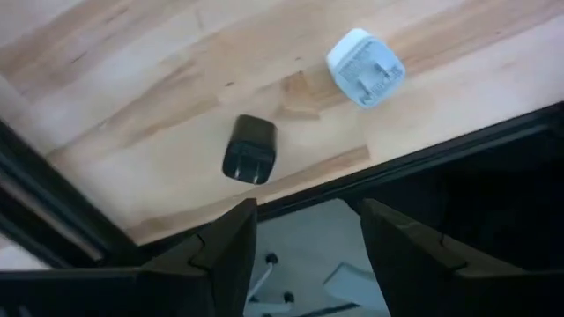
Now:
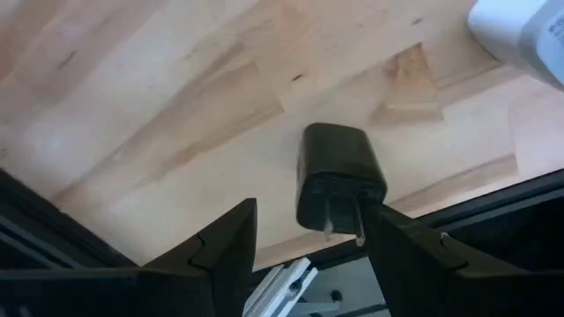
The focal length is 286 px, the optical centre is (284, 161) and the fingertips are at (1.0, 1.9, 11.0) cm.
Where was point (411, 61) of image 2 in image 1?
[297, 81]
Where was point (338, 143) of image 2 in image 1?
[255, 128]
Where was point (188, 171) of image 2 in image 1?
[152, 141]
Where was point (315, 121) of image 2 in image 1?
[241, 113]
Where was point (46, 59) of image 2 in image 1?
[63, 55]
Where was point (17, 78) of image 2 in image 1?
[39, 66]
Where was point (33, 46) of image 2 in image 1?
[56, 46]
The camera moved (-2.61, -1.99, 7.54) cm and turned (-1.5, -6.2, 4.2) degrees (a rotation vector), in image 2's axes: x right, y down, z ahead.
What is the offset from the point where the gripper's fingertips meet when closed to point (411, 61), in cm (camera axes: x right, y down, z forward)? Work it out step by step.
Same point in image 1: (297, 81)
Lens distortion: small
Corrected for the turn = (297, 81) rotated by (1.5, 6.2, -4.2) degrees = (322, 70)
Disparity in x = 322 − 411 = -89 px
Pixels from centre = 322 − 284 = 38 px
Depth = (focal length × move right − pixels from centre × move ahead) / disparity = (286 × (-2.61) − 38 × 7.54) / (-89) = (-746.46 − 286.52) / (-89) = -1032.98 / (-89) = 11.6 cm
Right of the camera = (x − centre x) × depth / focal length = (411 − 284) × 11.6 / 286 = 5.2 cm
Down from the camera = (y − centre y) × depth / focal length = (61 − 161) × 11.6 / 286 = -4.1 cm
Offset = (right, down, depth) − fingertips = (5.2, -4.1, 11.6) − (1.0, 1.9, 11.0) = (4.2, -6.0, 0.6) cm
Between the fingers? no
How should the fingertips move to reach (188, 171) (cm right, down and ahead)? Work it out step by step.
Same point in image 1: (152, 141)
Lens distortion: small
Corrected for the turn = (152, 141) rotated by (1.5, 6.2, -4.2) degrees = (186, 143)
Disparity in y = 143 − 171 = -28 px
Pixels from centre = 143 − 161 = -18 px
Depth = (focal length × move down − pixels from centre × move ahead) / disparity = (286 × (-1.99) − (-18) × 7.54) / (-28) = (-569.14 − (-135.72)) / (-28) = -433.42 / (-28) = 15.5 cm
Right of the camera = (x − centre x) × depth / focal length = (188 − 284) × 15.5 / 286 = -5.2 cm
Down from the camera = (y − centre y) × depth / focal length = (171 − 161) × 15.5 / 286 = 0.5 cm
Offset = (right, down, depth) − fingertips = (-5.2, 0.5, 15.5) − (1.0, 1.9, 11.0) = (-6.2, -1.4, 4.5) cm
Between the fingers? no
